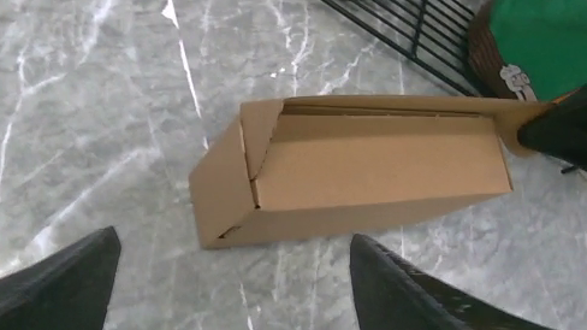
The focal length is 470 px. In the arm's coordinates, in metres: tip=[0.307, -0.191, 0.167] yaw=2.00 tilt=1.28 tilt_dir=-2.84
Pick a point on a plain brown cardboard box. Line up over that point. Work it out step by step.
Plain brown cardboard box: at (302, 168)
Spot straight below the gripper: (137, 300)
Error right in the picture ≈ 0.052 m
Error up in the picture ≈ 0.053 m
Picture right, in the arm's axes = (cos(yaw), sin(yaw)) = (cos(2.00), sin(2.00)) = (-0.416, 0.909)
Picture up, in the arm's axes = (-sin(yaw), cos(yaw)) = (-0.909, -0.416)
Move = error right × picture right + error up × picture up = 0.052 × (-0.416, 0.909) + 0.053 × (-0.909, -0.416) = (-0.070, 0.025) m
Goal = tip + move = (0.307, -0.191) + (-0.070, 0.025) = (0.237, -0.166) m
Distance to move = √((-0.070)² + 0.025²) = 0.074 m
Lined up before the move (within 0.02 m)? 0.074 ≥ 0.02, so no
